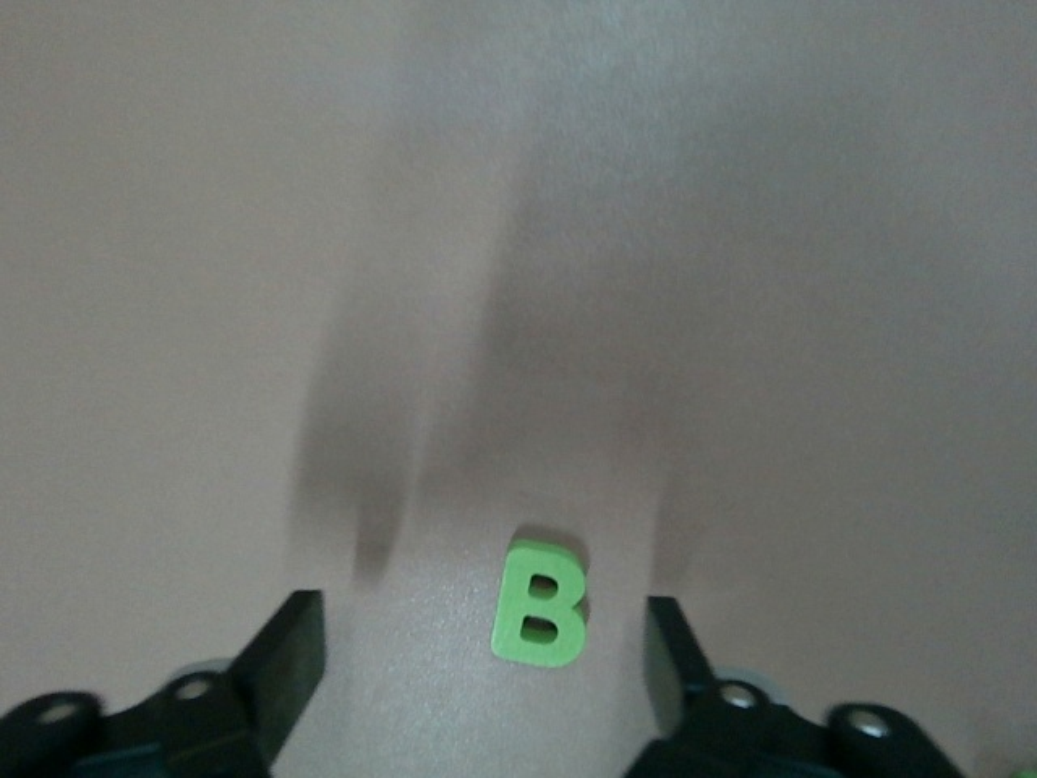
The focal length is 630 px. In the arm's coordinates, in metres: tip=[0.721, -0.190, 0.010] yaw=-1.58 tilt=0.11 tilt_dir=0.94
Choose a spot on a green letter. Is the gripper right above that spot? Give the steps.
Green letter: pixel (538, 628)
Going straight down, the gripper lands at: (487, 624)
Error right in the picture ~ 0.013 m
Error up in the picture ~ -0.003 m
Picture right, in the arm's axes = (cos(yaw), sin(yaw)) = (cos(-1.58), sin(-1.58)) = (-0.009, -1.000)
Picture up, in the arm's axes = (-sin(yaw), cos(yaw)) = (1.000, -0.009)
Move = error right * picture right + error up * picture up = 0.013 * (-0.009, -1.000) + (-0.003) * (1.000, -0.009) = (-0.003, -0.013) m
Target = tip + move = (0.721, -0.190) + (-0.003, -0.013) = (0.718, -0.203) m
Length of the move = sqrt((-0.003)**2 + (-0.013)**2) = 0.013 m
Lined up (within 0.02 m)? 0.013 < 0.02, so yes
